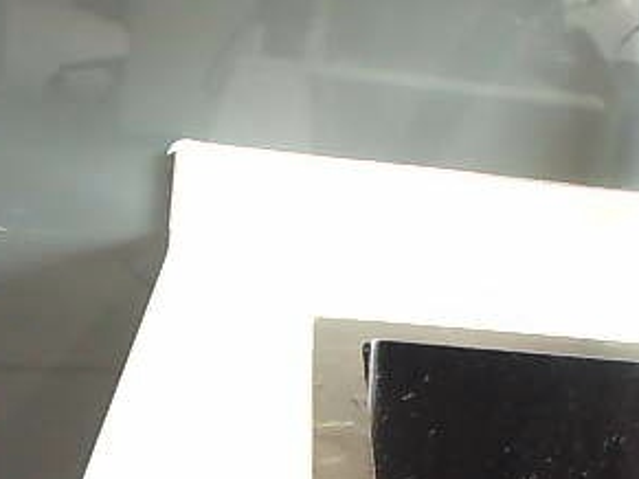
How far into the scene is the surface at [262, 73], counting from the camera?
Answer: About 60.3 centimeters from the camera.
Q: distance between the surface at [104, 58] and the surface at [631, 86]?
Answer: I'd say 32.3 centimeters.
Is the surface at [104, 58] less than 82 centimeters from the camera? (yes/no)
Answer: Yes.
